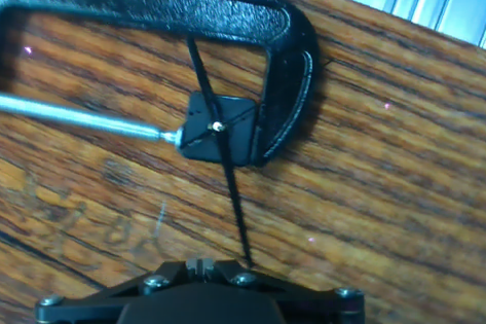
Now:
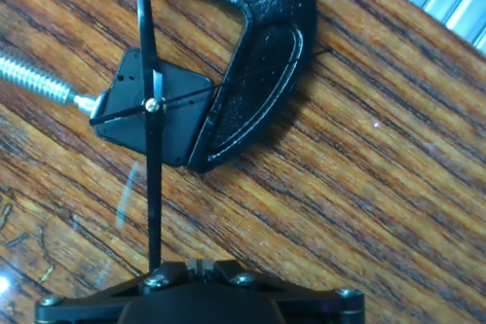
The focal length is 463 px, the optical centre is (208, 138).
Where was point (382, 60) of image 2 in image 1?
[371, 56]
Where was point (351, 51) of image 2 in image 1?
[347, 56]
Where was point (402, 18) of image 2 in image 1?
[378, 23]
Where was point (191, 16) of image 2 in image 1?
[227, 59]
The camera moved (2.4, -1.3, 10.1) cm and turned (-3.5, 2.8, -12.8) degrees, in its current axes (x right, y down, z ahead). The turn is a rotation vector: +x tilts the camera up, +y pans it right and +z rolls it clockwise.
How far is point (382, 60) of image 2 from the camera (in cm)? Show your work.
Match in image 1: (371, 56)
Lens distortion: small
Corrected for the turn = (371, 56) rotated by (3.5, -2.8, 12.8) degrees = (365, 64)
Disparity in x = 365 - 382 = -17 px
Pixels from centre = 365 - 208 = 157 px
Depth = (focal length · move right - pixels from centre · move ahead) / disparity = (463 · 2.4 - 157 · 10.1) / (-17) = (1111.2 - 1585.7) / (-17) = -474.5 / (-17) = 27.9 cm
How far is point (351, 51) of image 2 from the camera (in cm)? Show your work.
Match in image 1: (347, 56)
Lens distortion: small
Corrected for the turn = (347, 56) rotated by (3.5, -2.8, 12.8) degrees = (342, 59)
Disparity in x = 342 - 351 = -9 px, too small to triangulate
Estimated depth ≈ 27.5 cm
